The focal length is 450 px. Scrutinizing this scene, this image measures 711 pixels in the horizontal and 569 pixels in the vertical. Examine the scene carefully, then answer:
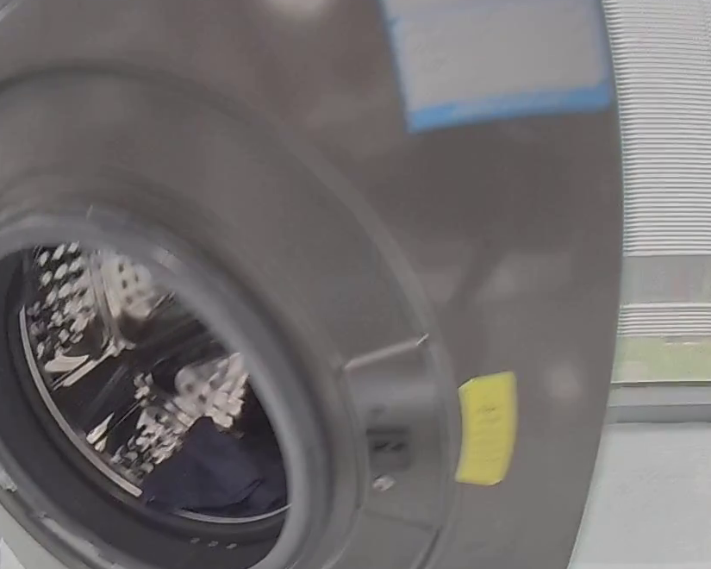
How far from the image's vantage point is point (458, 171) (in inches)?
6.34

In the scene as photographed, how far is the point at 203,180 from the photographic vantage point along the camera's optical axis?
0.185 m

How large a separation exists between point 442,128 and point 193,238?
0.368 ft

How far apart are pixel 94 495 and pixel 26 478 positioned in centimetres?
7.3

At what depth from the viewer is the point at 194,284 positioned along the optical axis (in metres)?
0.201

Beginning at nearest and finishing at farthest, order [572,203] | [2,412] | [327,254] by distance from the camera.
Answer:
1. [572,203]
2. [327,254]
3. [2,412]

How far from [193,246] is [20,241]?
0.111 meters

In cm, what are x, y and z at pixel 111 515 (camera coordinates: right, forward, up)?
(-22.8, 34.1, -21.4)

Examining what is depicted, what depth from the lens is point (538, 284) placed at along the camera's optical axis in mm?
167

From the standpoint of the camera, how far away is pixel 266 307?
0.201 m

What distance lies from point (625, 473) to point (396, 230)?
863mm

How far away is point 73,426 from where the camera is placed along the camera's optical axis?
0.385 m

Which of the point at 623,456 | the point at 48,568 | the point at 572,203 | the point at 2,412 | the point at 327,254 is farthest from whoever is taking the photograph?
the point at 623,456

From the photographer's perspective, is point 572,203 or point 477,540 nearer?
point 572,203

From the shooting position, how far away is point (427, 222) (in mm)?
169

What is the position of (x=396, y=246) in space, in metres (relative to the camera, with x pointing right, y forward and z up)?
(0.015, 0.175, 0.014)

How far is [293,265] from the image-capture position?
191 mm

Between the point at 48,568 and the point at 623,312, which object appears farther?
the point at 48,568

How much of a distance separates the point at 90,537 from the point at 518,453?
368 millimetres

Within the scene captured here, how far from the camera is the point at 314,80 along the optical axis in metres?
0.160

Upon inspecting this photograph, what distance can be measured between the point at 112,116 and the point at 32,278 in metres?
0.205

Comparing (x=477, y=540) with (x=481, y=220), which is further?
(x=477, y=540)

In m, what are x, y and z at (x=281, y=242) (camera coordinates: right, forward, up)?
(-0.030, 0.188, 0.018)
